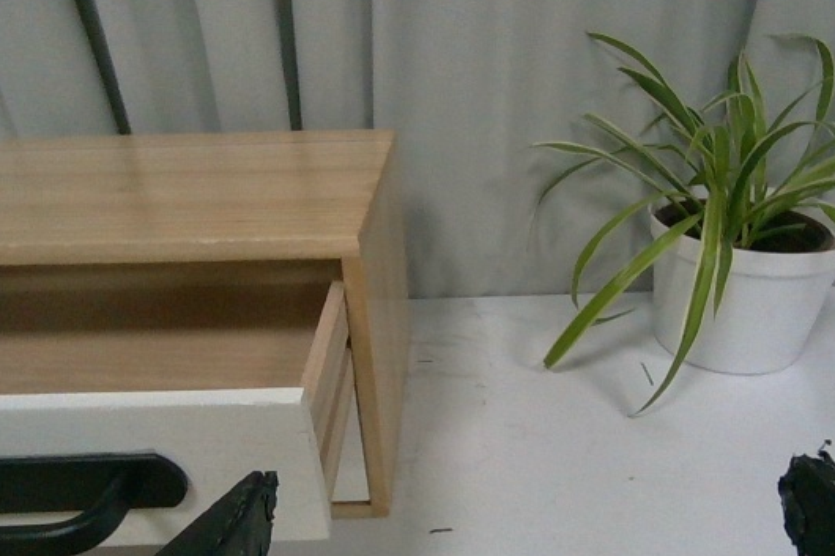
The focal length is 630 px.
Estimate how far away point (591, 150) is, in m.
0.575
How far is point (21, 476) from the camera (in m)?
0.245
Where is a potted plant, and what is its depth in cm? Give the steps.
Position in the image: (758, 222)
Edges: (745, 371), (747, 59)
Apparent span = sqrt((747 - 745)^2 + (371 - 59)^2) = 312 px
True span: about 27.5 cm
Depth = focal length * true span / apparent span = 630 * 27.5 / 312 = 55.5 cm
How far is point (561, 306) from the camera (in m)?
0.690
